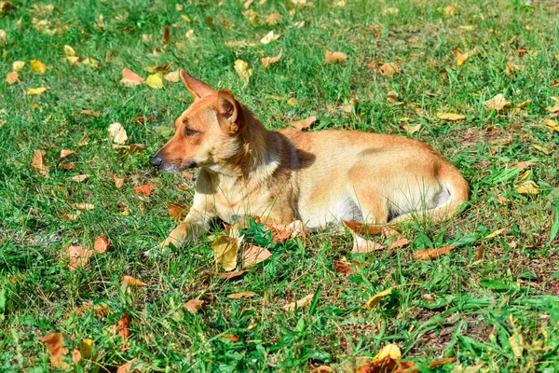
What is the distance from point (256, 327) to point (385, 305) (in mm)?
625

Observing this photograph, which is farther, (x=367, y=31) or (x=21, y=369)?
(x=367, y=31)

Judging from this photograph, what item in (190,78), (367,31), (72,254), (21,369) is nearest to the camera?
(21,369)

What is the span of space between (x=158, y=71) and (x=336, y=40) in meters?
1.74

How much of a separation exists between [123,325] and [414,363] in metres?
1.33

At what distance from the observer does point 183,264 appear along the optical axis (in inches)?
135

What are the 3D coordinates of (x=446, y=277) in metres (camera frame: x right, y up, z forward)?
(0.84, -0.45, 3.16)

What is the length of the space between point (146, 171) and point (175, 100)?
3.60 ft

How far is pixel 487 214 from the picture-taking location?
3.84 metres

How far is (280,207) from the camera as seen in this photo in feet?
13.6

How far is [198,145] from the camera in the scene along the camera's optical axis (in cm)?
394

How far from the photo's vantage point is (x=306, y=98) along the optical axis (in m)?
5.39

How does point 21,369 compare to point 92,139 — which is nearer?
point 21,369

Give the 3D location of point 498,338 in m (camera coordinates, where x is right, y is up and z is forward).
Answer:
(0.95, -0.66, 2.72)

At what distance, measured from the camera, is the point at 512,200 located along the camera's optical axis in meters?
3.94

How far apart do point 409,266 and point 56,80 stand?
4320mm

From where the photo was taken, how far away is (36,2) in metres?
8.12

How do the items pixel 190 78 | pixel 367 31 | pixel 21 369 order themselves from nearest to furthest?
pixel 21 369
pixel 190 78
pixel 367 31

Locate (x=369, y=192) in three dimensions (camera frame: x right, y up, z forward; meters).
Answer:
(0.59, -0.04, 4.15)

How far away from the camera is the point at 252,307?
314 centimetres

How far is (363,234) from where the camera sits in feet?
12.3

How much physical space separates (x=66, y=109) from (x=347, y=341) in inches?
144

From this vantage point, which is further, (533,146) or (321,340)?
(533,146)
